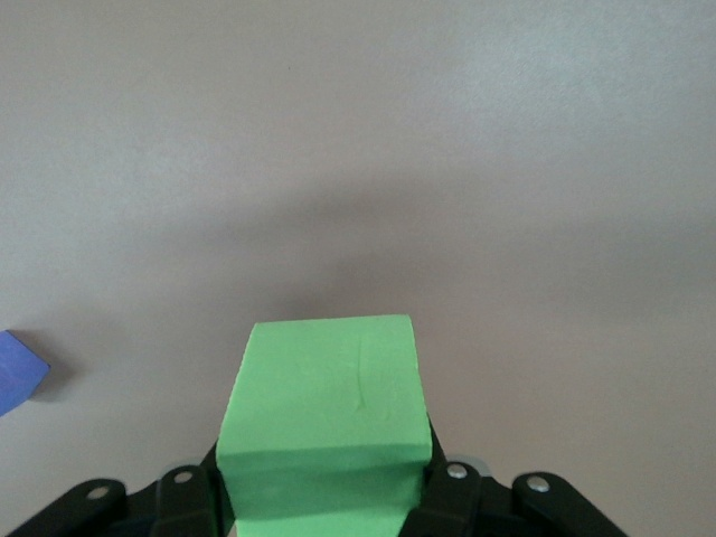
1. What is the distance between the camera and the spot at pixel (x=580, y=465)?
roughly 37 centimetres
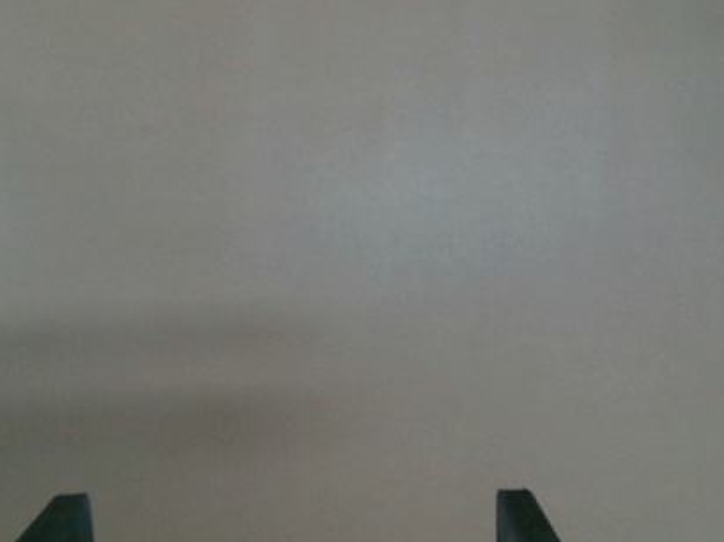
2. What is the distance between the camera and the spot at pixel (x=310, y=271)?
roughly 61 centimetres
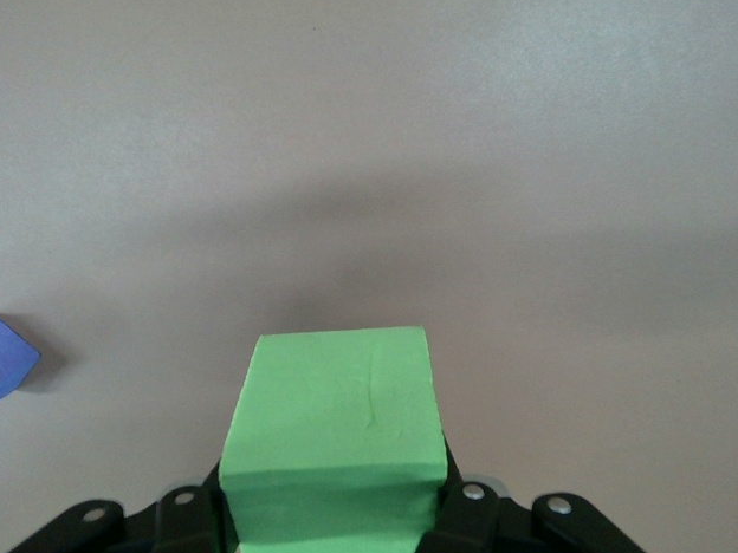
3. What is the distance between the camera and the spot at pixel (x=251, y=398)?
roughly 14 centimetres
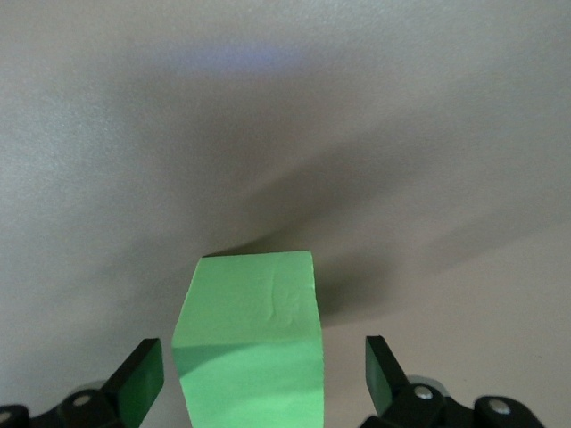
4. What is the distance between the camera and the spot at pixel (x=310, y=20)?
roughly 13 centimetres
